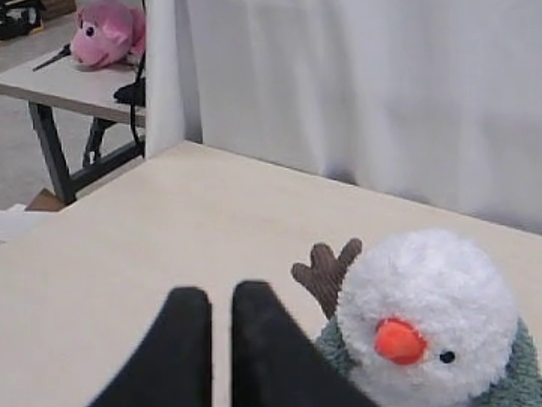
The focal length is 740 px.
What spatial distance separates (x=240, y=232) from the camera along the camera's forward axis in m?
0.84

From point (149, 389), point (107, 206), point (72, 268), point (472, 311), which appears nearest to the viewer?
point (149, 389)

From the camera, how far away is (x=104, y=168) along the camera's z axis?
170.1 centimetres

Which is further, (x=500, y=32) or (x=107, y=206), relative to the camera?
(x=107, y=206)

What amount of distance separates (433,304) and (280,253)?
369mm

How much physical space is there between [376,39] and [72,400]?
18.78 inches

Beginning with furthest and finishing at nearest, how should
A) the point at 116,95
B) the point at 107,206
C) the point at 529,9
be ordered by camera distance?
the point at 116,95, the point at 107,206, the point at 529,9

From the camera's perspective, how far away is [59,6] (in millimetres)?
4731

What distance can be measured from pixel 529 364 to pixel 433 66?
15.55 inches

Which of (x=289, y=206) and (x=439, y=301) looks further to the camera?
(x=289, y=206)

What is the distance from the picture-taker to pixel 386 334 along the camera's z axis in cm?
44.2

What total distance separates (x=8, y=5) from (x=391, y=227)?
420.9 cm

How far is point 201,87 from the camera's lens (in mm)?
1004

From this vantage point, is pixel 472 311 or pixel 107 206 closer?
pixel 472 311

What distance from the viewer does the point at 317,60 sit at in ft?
2.83

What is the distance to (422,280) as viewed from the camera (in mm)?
445

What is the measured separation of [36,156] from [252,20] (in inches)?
86.17

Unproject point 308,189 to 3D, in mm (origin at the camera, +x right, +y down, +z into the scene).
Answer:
(45, -17, 913)

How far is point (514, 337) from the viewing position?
46.6 cm

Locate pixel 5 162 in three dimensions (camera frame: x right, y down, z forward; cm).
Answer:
(-106.0, -16.0, 286.7)

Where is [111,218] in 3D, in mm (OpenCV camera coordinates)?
(-193, 19, 888)

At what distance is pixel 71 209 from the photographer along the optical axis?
915 mm

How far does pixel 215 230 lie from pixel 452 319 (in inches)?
17.44
